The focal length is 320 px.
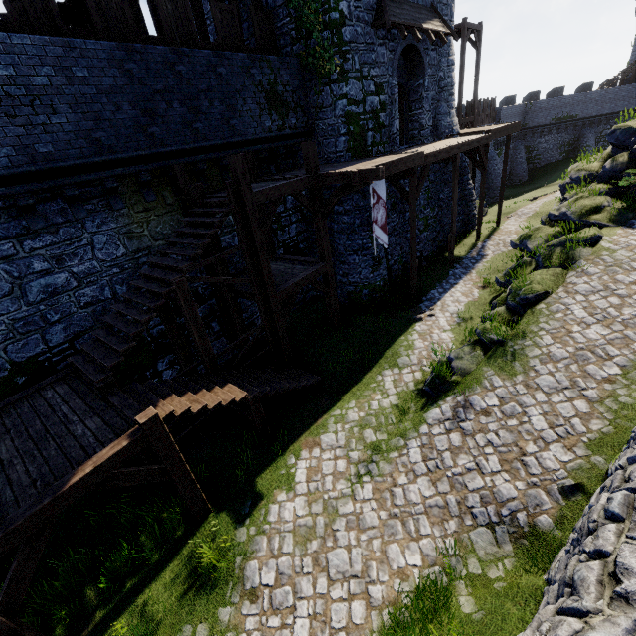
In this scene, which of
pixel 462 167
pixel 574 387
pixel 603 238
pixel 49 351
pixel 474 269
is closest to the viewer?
pixel 574 387

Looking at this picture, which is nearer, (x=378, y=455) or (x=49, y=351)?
(x=378, y=455)

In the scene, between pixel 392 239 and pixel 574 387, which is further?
pixel 392 239

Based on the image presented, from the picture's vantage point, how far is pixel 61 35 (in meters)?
8.08

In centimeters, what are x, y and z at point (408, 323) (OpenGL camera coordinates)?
(363, -22, -1271)

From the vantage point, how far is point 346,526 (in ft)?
21.8

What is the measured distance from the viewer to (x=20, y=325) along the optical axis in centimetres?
820

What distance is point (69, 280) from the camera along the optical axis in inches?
347

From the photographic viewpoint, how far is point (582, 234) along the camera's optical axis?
11.8 m

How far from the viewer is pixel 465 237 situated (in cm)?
2034

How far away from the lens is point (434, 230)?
1862 cm

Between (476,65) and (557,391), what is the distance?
28.4 metres

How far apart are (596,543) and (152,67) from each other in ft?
43.6

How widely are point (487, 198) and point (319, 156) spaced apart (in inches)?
1116

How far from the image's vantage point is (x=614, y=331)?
8289 millimetres

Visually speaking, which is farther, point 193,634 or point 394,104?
point 394,104

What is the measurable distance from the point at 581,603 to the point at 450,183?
20.3 metres

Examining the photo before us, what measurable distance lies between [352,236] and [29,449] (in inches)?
471

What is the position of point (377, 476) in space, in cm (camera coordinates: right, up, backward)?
(138, -369, -740)

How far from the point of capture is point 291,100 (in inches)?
513

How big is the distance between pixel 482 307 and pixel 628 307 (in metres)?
4.57

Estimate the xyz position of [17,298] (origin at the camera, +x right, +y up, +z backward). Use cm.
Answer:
(-761, 49, -805)

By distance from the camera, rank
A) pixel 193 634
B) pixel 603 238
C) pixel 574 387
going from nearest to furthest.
pixel 193 634, pixel 574 387, pixel 603 238
